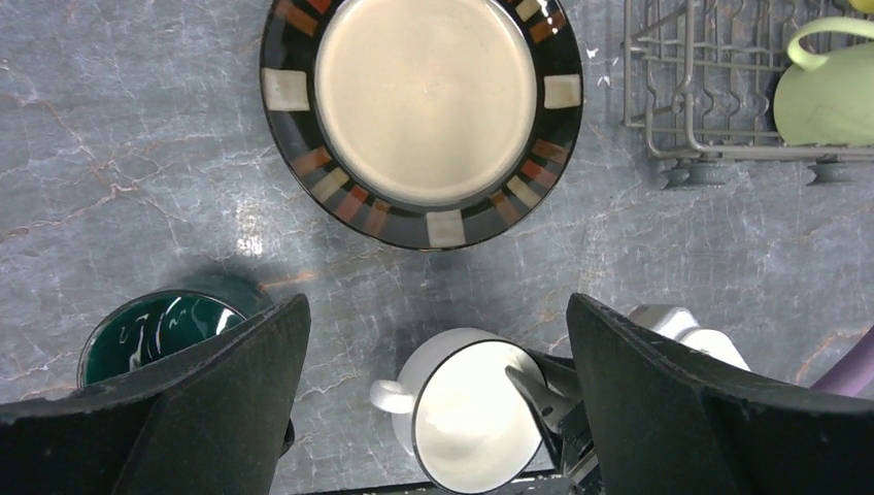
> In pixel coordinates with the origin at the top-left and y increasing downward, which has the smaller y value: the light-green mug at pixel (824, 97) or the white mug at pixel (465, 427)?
the light-green mug
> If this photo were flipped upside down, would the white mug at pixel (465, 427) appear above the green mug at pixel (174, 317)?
yes
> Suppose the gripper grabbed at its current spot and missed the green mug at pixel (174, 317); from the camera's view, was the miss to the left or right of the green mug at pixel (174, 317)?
right
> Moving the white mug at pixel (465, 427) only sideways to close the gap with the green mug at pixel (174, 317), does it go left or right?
left
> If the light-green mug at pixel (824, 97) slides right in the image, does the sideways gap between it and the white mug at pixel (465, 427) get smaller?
no
